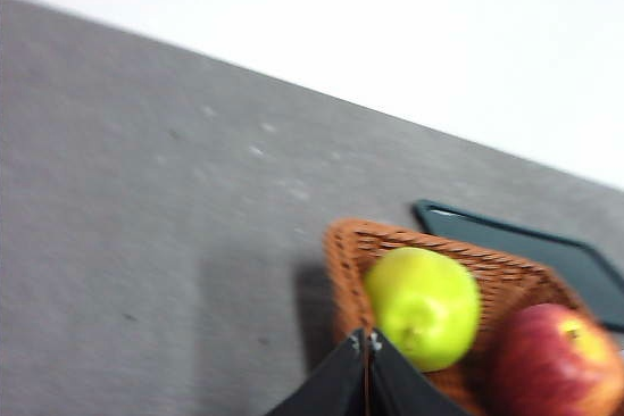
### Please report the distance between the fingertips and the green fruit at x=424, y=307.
13 centimeters from the fingertips.

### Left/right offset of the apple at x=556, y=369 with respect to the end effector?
10 centimeters right, approximately.

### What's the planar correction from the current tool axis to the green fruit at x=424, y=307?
The gripper should go 3 centimeters right and 5 centimeters down.

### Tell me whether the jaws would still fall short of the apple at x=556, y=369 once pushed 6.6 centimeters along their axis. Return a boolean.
True

